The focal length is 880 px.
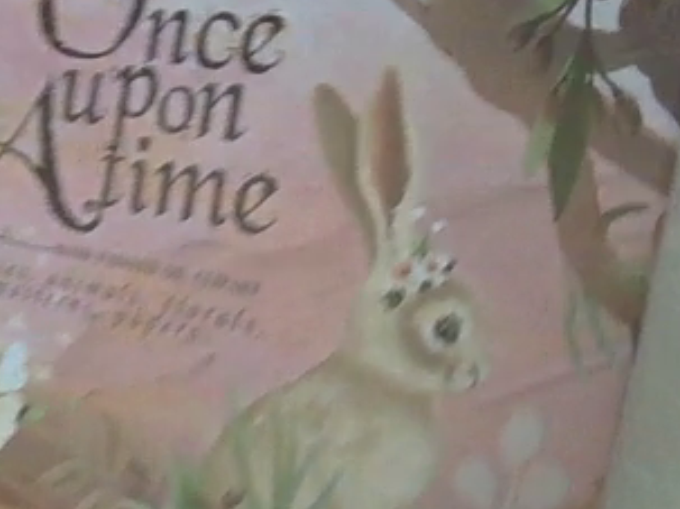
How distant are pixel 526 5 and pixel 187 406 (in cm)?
9.0

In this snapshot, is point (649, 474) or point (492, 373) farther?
point (649, 474)

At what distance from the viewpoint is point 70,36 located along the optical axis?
0.574ft

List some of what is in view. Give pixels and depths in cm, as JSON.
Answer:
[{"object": "tin", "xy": [209, 182], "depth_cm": 16.1}]

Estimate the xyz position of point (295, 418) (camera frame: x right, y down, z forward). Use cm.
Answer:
(-0.8, 2.9, 15.2)

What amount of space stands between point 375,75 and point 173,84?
0.039m

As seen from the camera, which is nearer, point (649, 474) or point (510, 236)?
point (510, 236)

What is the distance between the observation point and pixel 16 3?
0.180m

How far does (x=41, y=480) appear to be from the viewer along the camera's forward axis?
169 millimetres

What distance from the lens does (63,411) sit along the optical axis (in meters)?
0.169

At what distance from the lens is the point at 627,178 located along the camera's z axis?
13.6 centimetres

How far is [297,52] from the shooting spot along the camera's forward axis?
157mm

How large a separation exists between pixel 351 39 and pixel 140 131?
0.144 feet

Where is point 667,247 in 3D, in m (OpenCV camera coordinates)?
(0.077, -0.001, 0.214)

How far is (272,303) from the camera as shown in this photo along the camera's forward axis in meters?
0.155

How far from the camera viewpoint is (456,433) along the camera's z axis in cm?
14.2

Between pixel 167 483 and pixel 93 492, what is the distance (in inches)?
0.66
